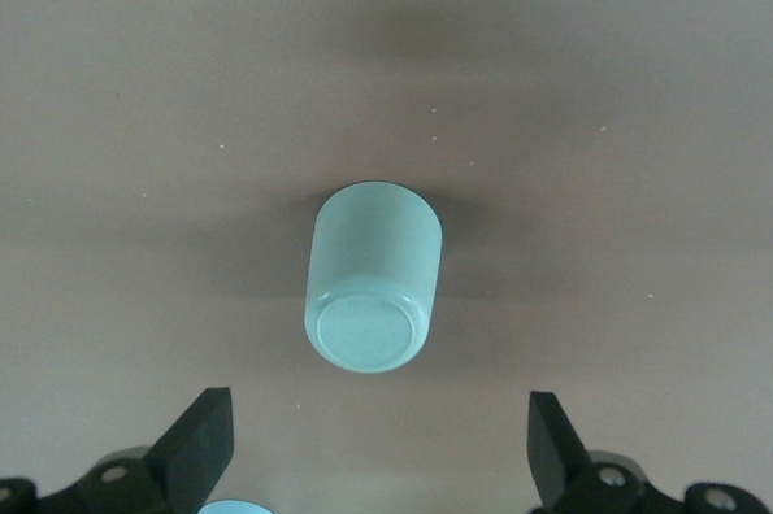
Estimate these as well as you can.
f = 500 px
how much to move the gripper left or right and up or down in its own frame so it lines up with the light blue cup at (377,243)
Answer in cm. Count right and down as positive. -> -0.8, -4.0
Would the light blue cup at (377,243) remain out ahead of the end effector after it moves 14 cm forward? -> No.
